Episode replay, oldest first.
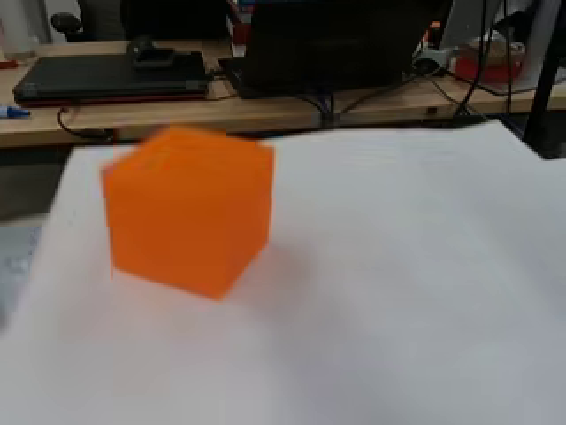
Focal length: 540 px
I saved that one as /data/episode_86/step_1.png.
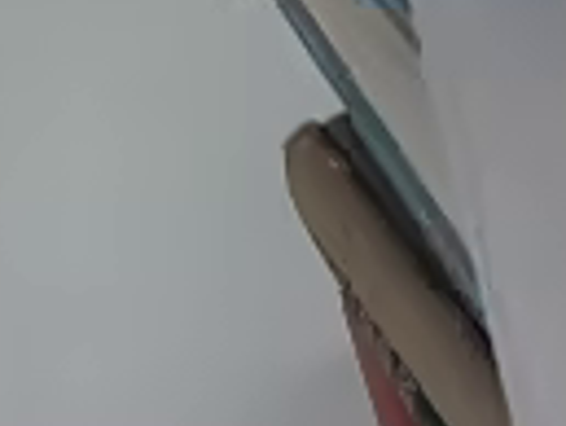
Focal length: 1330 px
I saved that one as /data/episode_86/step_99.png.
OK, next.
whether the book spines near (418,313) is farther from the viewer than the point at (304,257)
No

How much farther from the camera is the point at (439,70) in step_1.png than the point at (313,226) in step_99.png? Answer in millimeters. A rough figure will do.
998 millimetres

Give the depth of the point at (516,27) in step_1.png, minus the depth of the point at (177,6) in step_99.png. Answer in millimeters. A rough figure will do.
751 millimetres

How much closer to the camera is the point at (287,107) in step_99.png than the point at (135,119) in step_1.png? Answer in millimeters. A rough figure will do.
584 millimetres

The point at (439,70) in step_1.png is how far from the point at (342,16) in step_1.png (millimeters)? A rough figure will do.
Approximately 369 millimetres

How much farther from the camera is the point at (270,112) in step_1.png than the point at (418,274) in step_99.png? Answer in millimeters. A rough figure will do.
804 millimetres

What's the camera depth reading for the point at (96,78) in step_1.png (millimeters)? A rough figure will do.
Approximately 1077 millimetres

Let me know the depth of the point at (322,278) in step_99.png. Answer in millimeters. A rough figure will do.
Approximately 357 millimetres

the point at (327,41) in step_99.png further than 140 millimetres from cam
Yes

